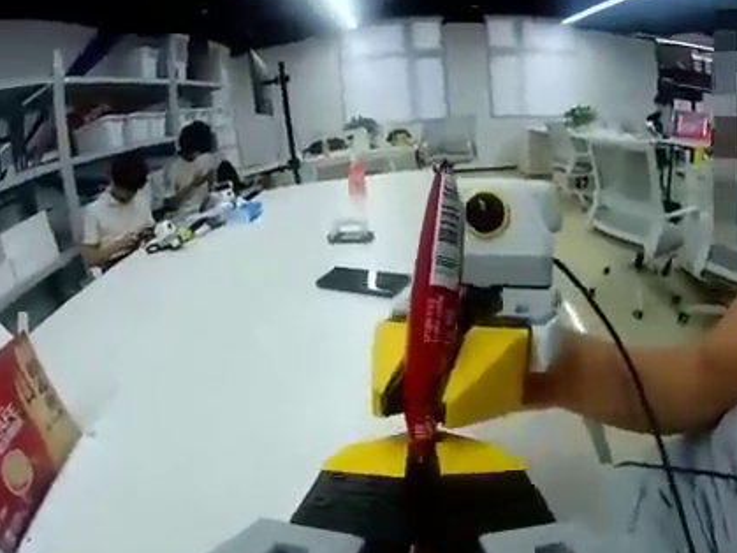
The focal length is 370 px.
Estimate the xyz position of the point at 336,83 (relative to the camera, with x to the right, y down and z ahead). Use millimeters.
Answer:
(-538, -2688, 4738)

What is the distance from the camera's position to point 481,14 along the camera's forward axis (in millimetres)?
4080

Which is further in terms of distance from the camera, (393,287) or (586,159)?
(586,159)

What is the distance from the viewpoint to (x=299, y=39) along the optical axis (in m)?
4.561

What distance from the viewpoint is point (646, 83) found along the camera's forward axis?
12.736ft

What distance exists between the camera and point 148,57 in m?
2.457

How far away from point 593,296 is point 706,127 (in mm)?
1555

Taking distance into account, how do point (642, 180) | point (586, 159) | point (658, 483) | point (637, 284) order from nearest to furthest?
point (658, 483) → point (642, 180) → point (637, 284) → point (586, 159)

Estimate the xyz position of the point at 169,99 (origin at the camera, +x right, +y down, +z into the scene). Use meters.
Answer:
(-1.993, -1.627, 2.907)

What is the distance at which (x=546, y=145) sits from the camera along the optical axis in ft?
13.635

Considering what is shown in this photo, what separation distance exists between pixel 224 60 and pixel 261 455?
16.743 ft

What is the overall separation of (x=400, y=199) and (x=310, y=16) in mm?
4302

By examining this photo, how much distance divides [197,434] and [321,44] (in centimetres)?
545.6

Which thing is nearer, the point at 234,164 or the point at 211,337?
the point at 211,337

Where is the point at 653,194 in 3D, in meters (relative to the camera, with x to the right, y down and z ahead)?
(1.289, -0.375, 1.300)

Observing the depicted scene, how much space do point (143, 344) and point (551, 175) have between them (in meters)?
4.809

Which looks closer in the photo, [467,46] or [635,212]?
[635,212]

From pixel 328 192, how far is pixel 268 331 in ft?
3.464

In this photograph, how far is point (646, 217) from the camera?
1.423 metres

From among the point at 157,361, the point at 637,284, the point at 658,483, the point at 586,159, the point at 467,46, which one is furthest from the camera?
the point at 467,46

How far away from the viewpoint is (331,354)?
0.495 metres

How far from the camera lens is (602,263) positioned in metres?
2.174

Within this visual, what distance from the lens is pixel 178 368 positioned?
508mm
